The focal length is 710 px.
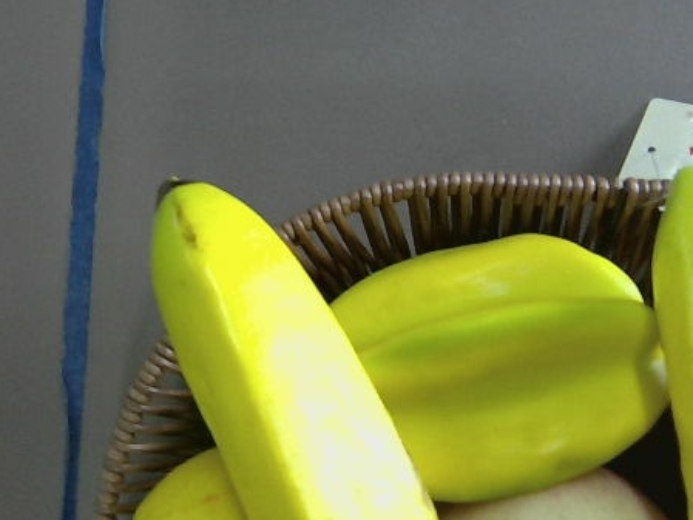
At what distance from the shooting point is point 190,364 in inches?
6.70

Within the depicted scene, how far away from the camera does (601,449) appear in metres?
0.191

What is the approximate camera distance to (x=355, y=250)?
0.228 meters

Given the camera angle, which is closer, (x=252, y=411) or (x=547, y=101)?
(x=252, y=411)

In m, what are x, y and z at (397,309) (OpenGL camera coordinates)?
(0.014, -0.014, -0.202)

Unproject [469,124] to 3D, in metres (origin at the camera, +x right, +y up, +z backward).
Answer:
(0.045, 0.049, -0.261)

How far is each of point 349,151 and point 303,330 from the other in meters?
0.111

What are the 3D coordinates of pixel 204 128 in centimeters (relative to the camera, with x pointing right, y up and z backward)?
(-5.4, 5.0, -26.4)

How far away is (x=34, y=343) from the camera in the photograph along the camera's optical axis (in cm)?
26.6

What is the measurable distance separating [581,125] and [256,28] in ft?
0.406

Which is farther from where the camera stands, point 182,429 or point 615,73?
point 615,73

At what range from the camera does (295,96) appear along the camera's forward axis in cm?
26.3

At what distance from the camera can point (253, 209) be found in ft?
0.864

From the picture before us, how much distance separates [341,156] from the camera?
26.2 cm

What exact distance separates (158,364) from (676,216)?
0.151 metres

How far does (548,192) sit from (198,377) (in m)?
0.115

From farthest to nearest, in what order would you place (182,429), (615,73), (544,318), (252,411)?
(615,73)
(182,429)
(544,318)
(252,411)

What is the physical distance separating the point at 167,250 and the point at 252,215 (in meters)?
0.023

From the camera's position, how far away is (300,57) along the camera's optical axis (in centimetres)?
26.3

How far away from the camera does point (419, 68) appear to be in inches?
10.31

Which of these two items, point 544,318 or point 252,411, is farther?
point 544,318

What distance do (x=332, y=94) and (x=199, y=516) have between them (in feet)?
0.499

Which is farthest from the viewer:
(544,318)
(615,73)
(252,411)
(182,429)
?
(615,73)
